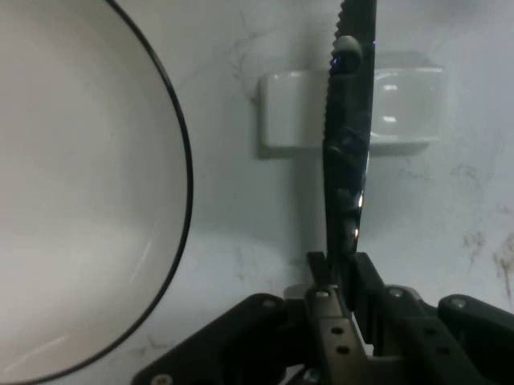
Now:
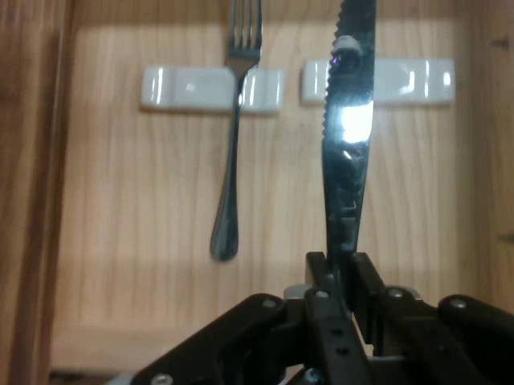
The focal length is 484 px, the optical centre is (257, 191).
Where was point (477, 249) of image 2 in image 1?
out of view
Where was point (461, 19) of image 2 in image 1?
out of view
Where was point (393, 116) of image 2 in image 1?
out of view
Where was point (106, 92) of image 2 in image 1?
out of view
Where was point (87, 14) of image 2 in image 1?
out of view
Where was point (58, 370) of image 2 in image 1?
out of view
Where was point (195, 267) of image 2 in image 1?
out of view
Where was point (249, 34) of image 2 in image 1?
out of view
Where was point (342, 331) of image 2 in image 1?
on the gripper
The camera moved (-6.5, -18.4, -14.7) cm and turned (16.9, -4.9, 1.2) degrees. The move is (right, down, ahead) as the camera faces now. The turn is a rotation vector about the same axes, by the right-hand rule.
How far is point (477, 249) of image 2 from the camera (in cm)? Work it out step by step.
In image 1: out of view, so can't triangulate
Depth ≈ 36.3 cm
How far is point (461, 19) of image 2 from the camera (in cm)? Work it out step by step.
In image 1: out of view, so can't triangulate
Depth ≈ 39.4 cm
